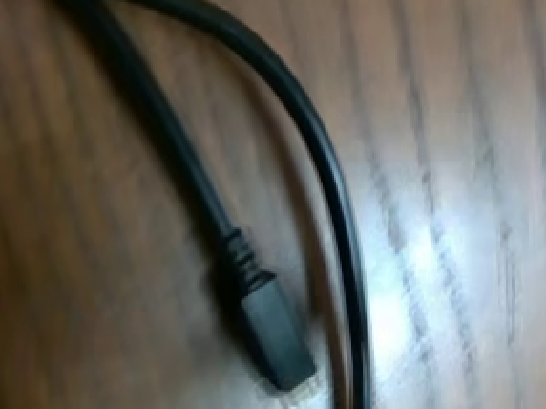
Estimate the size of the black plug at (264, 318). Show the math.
Actual size ≈ 3.1 cm
Endpoints: (225, 240), (297, 384)
Size in the image = √((297 − 225)² + (384 − 240)²) = 161 px
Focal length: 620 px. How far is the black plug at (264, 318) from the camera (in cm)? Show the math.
Depth = focal length × actual size ÷ size in the image = 620 × 3.1 ÷ 161 = 11.9 cm
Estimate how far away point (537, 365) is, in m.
0.150
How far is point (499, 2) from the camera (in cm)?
12.4
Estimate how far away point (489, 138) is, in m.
0.130
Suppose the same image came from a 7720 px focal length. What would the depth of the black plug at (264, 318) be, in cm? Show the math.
Depth = focal length × actual size ÷ size in the image = 7720 × 3.1 ÷ 161 = 148.6 cm
